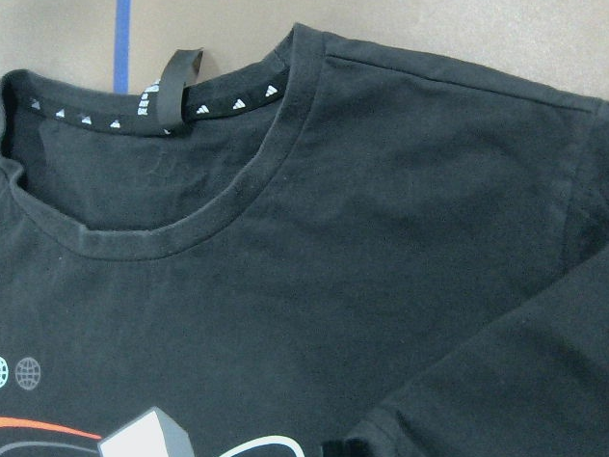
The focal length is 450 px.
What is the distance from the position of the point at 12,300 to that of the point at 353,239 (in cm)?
20.0

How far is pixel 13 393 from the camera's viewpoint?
0.249m

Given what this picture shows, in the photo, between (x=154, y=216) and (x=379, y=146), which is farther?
(x=154, y=216)

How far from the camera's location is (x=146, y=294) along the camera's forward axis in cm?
23.7

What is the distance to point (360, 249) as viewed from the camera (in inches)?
8.44

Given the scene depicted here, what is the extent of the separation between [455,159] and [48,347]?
0.780 feet

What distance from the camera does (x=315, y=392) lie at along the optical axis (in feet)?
0.687

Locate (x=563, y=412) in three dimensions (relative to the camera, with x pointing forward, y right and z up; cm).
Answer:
(17.1, 10.0, -7.1)

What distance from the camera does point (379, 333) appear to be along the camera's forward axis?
0.677 feet

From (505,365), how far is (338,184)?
10.9 cm

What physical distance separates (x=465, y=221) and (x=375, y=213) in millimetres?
42

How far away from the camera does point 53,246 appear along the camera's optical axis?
0.253m

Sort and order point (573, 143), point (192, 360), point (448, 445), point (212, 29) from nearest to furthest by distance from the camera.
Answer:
point (448, 445) < point (573, 143) < point (192, 360) < point (212, 29)

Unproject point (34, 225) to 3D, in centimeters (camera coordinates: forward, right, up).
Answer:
(25.7, -15.6, 0.2)

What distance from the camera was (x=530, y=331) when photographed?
0.180 m

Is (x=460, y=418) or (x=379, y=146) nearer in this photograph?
(x=460, y=418)

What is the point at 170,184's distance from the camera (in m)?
0.244

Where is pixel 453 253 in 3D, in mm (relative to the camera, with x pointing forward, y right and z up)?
(204, 68, -11)

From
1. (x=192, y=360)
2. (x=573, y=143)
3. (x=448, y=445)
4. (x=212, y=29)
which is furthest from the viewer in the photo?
(x=212, y=29)

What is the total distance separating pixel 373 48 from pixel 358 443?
0.180 metres

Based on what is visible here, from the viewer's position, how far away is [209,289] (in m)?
0.229

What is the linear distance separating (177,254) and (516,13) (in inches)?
8.22

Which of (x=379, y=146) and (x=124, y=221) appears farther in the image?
(x=124, y=221)
